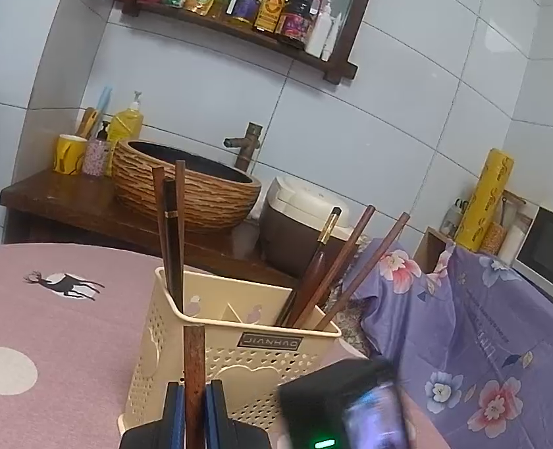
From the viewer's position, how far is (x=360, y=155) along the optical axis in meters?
1.369

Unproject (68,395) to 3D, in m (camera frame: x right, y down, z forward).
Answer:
(-0.190, 0.157, 0.314)

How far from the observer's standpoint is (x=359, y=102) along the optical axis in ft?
4.318

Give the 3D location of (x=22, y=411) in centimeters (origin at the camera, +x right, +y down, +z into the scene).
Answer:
(-21.4, 15.7, 26.8)

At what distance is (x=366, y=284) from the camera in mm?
931

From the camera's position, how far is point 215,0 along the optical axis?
1076 mm

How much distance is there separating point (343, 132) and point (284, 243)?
60.6cm

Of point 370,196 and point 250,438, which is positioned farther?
point 370,196

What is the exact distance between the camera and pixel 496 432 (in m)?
0.760

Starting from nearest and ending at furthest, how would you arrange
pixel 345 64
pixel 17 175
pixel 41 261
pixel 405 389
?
pixel 41 261 < pixel 17 175 < pixel 405 389 < pixel 345 64

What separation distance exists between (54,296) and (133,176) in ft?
1.513

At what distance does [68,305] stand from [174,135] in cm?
87.6

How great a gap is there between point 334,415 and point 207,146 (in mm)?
1193

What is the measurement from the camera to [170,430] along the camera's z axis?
0.279 ft

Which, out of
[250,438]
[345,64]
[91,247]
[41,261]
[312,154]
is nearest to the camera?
[250,438]

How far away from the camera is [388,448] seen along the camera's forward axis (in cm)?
15.9

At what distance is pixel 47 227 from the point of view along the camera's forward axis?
812 mm

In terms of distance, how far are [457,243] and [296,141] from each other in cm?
63.8

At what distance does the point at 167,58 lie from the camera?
1171 millimetres

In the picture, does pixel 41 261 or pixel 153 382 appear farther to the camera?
pixel 41 261

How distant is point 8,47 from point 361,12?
1.047 m

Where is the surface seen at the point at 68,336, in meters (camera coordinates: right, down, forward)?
(-0.230, 0.122, 0.394)

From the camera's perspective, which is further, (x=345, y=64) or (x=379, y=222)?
(x=379, y=222)
